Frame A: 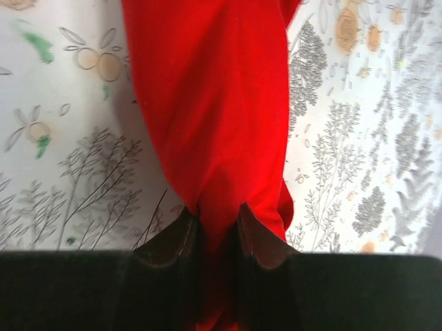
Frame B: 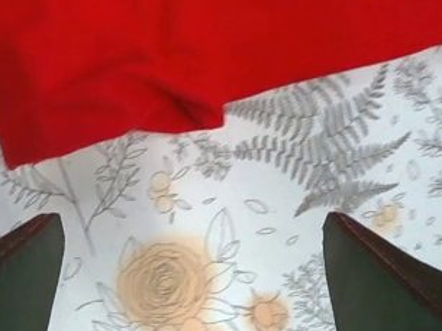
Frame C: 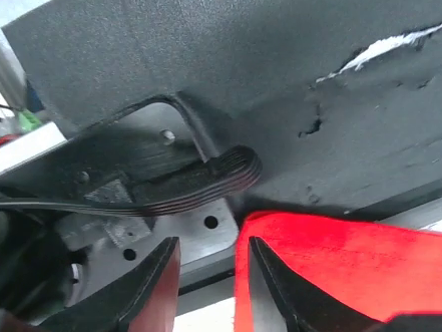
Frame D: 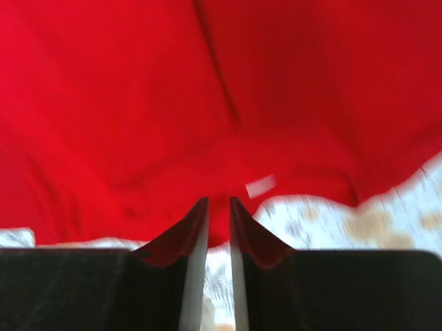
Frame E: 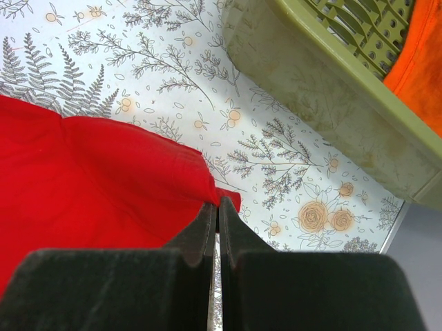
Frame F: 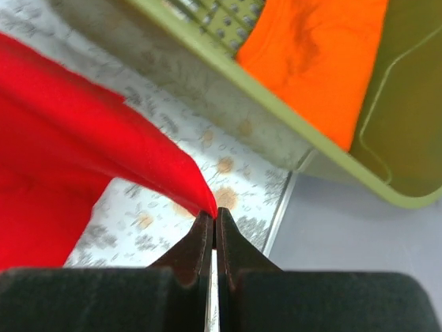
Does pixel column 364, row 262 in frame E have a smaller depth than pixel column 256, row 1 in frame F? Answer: yes
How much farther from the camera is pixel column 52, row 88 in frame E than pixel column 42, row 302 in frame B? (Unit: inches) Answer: 5.3 inches
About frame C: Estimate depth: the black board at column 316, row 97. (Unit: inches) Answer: around 6.0 inches
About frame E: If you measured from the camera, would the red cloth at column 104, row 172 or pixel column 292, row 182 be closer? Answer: the red cloth at column 104, row 172
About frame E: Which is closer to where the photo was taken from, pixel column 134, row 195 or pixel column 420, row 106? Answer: pixel column 134, row 195
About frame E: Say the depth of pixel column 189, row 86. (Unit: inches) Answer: around 11.6 inches
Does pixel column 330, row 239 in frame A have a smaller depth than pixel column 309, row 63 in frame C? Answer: no
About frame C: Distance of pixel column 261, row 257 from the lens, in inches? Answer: around 4.5 inches
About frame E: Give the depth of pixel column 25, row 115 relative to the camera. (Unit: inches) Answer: around 10.1 inches
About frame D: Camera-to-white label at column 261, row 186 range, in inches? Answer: around 9.0 inches
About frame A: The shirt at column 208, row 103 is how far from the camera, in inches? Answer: around 4.0 inches
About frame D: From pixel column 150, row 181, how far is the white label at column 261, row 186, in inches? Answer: around 3.8 inches
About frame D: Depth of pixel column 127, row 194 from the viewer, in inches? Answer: around 9.6 inches
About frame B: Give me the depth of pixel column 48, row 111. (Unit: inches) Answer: around 8.2 inches
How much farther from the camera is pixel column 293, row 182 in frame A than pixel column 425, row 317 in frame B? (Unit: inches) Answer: 5.2 inches
